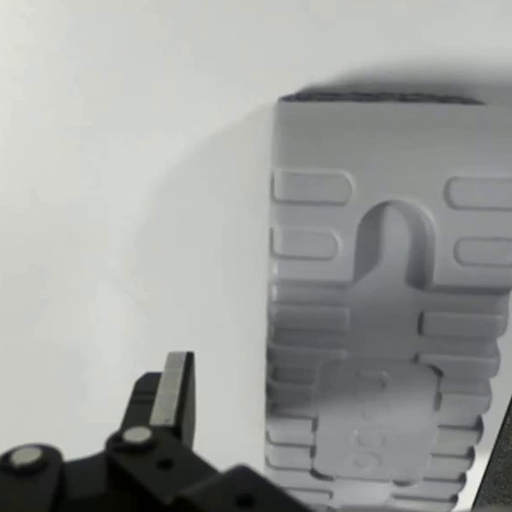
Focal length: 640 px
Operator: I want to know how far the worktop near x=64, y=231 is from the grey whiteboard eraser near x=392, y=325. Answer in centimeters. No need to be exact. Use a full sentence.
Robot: Going straight from the worktop near x=64, y=231 to the grey whiteboard eraser near x=392, y=325 covers 11 centimeters.
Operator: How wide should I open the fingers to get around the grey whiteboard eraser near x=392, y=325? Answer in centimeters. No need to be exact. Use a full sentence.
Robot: A gripper closing on the grey whiteboard eraser near x=392, y=325 needs an opening of about 5 centimeters.
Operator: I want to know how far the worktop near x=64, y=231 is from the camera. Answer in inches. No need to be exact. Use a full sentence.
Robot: The distance between the lens and the worktop near x=64, y=231 is 8 inches.
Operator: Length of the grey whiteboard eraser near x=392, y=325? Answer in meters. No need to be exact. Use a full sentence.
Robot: Judging from the image, the grey whiteboard eraser near x=392, y=325 is about 0.11 meters long.
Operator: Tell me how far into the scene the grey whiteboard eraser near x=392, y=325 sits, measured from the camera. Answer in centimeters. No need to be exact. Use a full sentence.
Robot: In this image, the depth of the grey whiteboard eraser near x=392, y=325 is roughly 14 centimeters.
